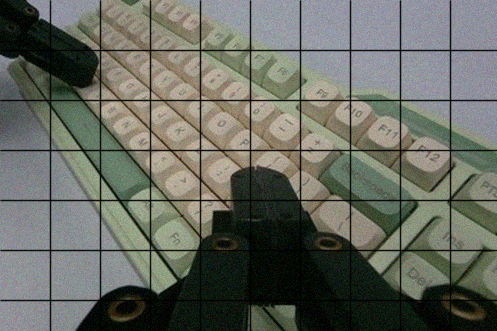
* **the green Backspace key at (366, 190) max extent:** 35 millimeters
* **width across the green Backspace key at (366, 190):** 17 millimeters
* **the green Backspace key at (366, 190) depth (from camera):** 129 millimeters
